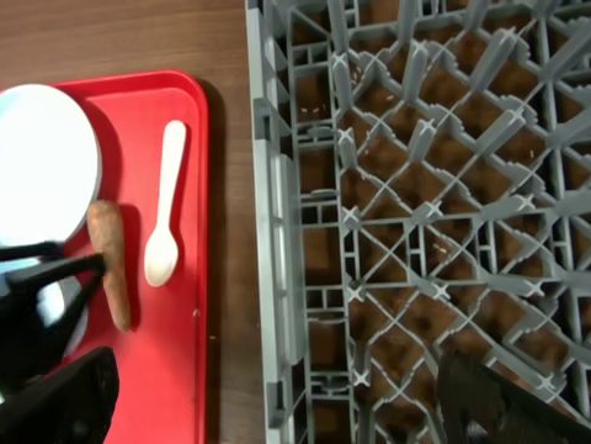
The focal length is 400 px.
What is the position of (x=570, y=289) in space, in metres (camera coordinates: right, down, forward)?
(0.207, 0.051, 0.309)

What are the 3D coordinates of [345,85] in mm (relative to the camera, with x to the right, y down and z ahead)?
(38, -104, 308)

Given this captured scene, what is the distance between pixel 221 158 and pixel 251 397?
0.222 metres

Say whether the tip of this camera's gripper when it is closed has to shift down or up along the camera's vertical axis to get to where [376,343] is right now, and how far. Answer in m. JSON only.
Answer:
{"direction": "down", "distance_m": 0.068}

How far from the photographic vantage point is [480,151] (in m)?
0.320

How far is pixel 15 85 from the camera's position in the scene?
0.437 metres

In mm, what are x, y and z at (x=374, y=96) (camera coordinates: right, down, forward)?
(70, -111, 358)

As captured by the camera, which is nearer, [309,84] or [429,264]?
[429,264]

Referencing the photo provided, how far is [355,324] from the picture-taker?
1.122 ft

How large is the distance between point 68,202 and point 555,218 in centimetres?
44.5

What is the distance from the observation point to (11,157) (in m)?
0.422

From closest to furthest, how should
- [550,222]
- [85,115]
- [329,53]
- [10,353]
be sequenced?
[10,353]
[550,222]
[329,53]
[85,115]

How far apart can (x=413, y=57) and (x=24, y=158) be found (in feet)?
1.329

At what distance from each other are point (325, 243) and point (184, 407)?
20.1 centimetres

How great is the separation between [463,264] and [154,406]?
0.306 meters

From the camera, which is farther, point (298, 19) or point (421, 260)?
point (298, 19)

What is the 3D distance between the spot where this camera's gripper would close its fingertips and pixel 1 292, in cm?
20.3

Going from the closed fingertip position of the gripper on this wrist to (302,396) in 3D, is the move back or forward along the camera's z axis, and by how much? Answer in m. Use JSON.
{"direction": "forward", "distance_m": 0.229}

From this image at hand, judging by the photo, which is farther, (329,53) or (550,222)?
(329,53)

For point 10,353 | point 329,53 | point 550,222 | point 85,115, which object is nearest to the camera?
point 10,353

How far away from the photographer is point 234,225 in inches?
14.67

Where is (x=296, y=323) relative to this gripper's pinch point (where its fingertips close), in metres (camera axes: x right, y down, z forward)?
(0.005, 0.044, 0.216)

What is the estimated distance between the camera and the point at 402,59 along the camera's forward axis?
1.147 ft

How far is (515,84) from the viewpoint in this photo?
1.097 ft

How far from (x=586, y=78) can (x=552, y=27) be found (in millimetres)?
49

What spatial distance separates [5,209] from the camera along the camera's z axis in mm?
418

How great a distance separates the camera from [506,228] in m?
0.320
